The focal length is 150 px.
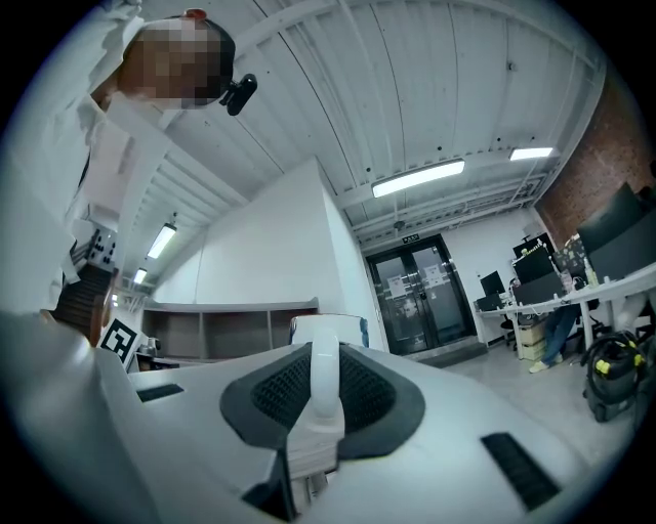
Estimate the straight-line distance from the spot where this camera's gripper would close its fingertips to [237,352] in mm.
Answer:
812

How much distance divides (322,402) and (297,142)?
6.162 feet

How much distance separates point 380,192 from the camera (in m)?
1.602

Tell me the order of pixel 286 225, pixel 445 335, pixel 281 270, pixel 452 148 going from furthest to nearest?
pixel 445 335 > pixel 452 148 > pixel 286 225 > pixel 281 270

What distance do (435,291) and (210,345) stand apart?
3622mm

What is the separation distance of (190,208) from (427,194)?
3726mm

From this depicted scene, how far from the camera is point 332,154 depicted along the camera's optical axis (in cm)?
153.5

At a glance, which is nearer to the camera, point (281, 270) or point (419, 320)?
point (281, 270)

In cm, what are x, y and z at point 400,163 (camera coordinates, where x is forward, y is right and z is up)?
(170.7, 93.2, 131.0)

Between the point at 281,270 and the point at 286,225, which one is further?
the point at 286,225

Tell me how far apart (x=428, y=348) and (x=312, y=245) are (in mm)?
3167

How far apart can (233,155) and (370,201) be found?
1.975m

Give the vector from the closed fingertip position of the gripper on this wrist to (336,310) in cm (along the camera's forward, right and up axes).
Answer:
(78.5, 5.4, -22.7)

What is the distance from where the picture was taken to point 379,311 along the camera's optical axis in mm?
3190

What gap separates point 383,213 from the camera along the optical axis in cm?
262.5

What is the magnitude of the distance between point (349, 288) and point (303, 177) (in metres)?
1.186

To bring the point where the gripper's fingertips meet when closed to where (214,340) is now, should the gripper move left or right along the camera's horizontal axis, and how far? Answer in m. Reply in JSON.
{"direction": "left", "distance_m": 0.564}

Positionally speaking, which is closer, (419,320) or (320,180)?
(320,180)

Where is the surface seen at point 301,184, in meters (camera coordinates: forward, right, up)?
(1.416, -0.265, 0.777)

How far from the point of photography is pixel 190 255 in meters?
2.122

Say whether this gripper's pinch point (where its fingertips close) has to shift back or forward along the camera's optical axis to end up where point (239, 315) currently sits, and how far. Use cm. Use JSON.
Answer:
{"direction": "forward", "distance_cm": 61.1}

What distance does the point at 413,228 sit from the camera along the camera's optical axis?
10.101 ft

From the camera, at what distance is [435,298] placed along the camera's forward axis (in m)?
2.823

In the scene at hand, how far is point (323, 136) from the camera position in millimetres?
1331

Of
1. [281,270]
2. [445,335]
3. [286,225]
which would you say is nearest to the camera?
[281,270]

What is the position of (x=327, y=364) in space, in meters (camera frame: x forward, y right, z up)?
(0.096, -0.001, -0.071)

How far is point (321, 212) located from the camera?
1.192 m
